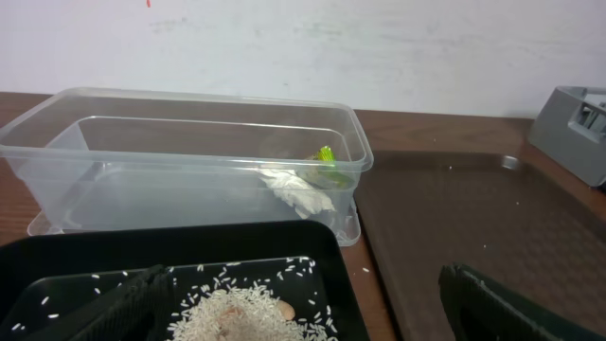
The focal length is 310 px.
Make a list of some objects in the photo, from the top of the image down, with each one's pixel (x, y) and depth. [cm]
gray plastic device: [570, 128]; 48.2 cm
clear plastic container: [91, 159]; 23.5 cm
dark brown tray: [498, 216]; 37.2 cm
black tray: [302, 263]; 28.7 cm
white rice pile: [247, 314]; 23.9 cm

